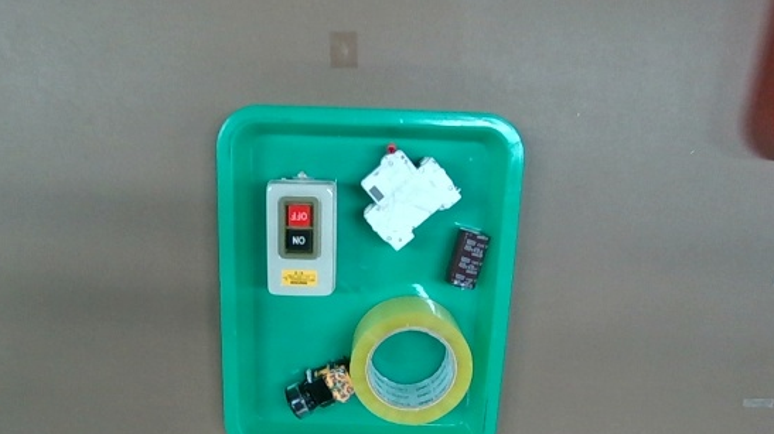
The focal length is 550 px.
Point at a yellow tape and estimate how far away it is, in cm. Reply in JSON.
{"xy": [420, 403], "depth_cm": 51.3}
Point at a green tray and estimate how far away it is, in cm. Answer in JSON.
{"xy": [275, 337], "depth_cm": 53.8}
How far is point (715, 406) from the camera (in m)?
0.557
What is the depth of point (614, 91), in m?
0.480
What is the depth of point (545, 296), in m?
0.528
